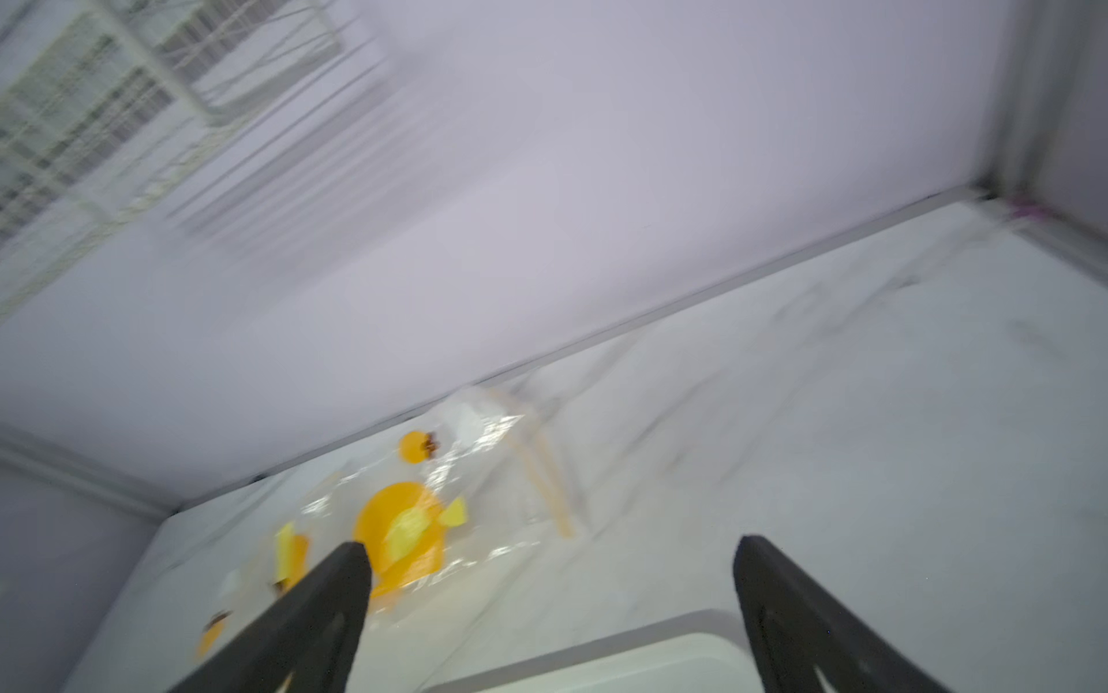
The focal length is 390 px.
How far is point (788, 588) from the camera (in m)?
0.08
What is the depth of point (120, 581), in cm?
58.4
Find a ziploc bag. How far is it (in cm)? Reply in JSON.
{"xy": [479, 499], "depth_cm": 37.3}
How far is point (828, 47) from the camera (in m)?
0.29
